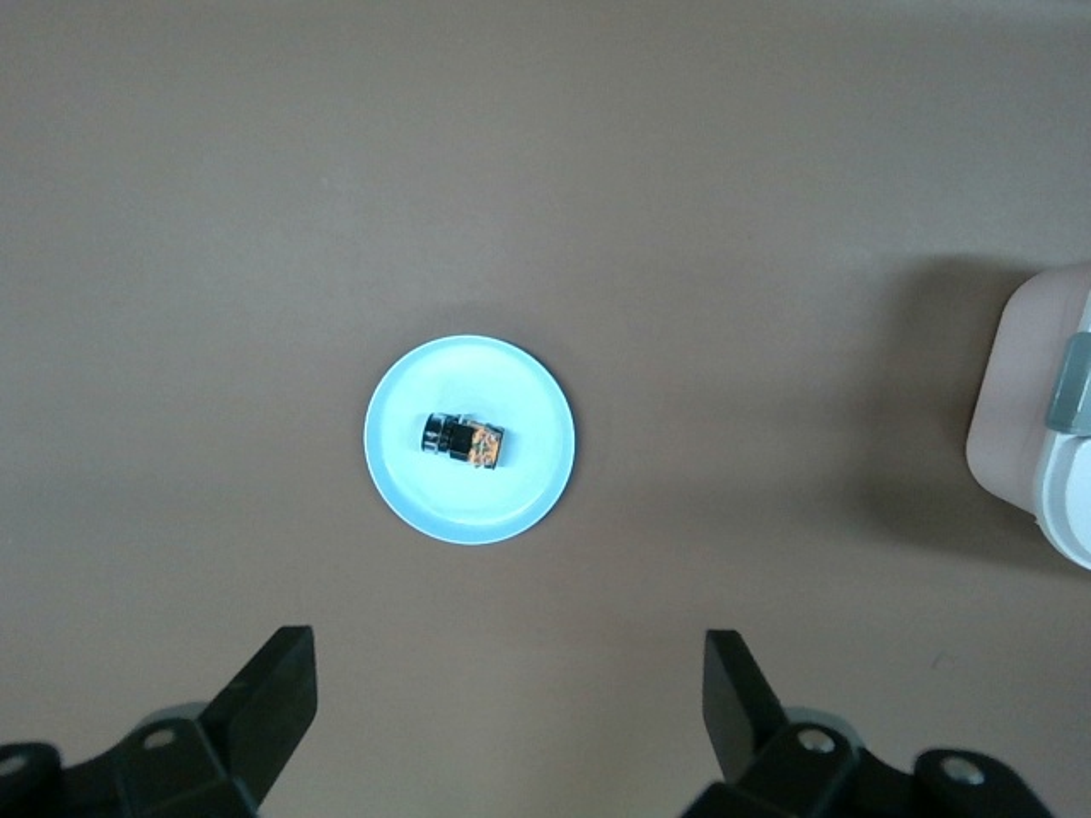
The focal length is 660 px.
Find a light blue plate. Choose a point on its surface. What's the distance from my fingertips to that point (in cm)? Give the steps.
Where the fingertips would meet: pixel (509, 666), depth ~ 16.4 cm
Light blue plate: pixel (474, 375), depth ~ 58.6 cm
Forward = object depth - fingertip depth = 58.6 - 16.4 = 42.2 cm
Right of the fingertips ~ -5.7 cm
Down from the fingertips ~ -9.8 cm
Distance = sqrt(forward**2 + right**2 + down**2) = sqrt(42.2**2 + (-5.7)**2 + (-9.8)**2) = 43.7 cm
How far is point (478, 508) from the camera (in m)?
0.603
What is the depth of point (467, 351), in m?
0.580
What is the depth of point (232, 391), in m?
0.605
